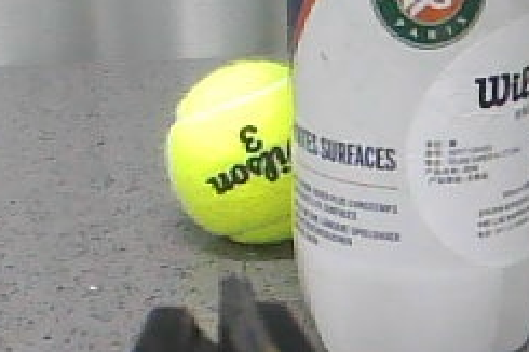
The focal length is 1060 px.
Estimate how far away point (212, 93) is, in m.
0.386
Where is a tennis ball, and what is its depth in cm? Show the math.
Location: (227, 158)
Edges: (229, 63), (229, 236)
Span in pixels = 236 - 63 = 173 px
Physical span ≈ 6.4 cm
Depth = focal length * physical span / span in pixels = 1060 * 6.4 / 173 = 39.2 cm
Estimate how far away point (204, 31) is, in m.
0.668
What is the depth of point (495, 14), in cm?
26.6
